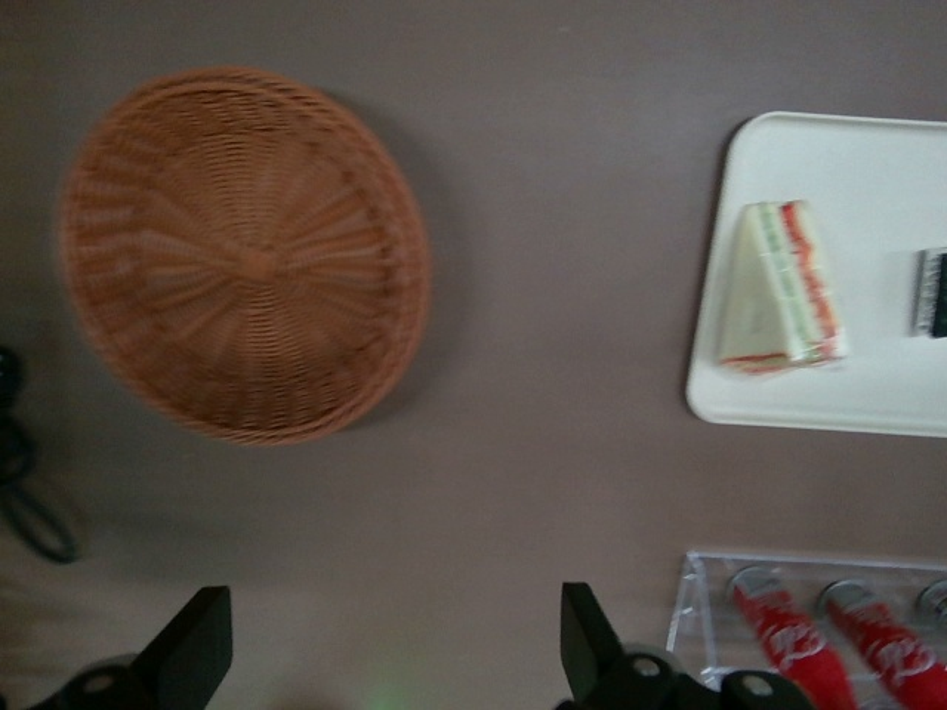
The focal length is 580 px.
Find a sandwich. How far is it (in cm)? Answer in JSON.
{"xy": [779, 289], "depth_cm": 44.3}
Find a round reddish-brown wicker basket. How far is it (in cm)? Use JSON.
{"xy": [243, 252], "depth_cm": 49.4}
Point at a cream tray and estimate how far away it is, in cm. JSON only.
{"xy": [875, 401], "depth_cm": 52.6}
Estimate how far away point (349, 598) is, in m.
0.594
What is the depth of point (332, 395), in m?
0.501
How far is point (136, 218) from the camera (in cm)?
47.5
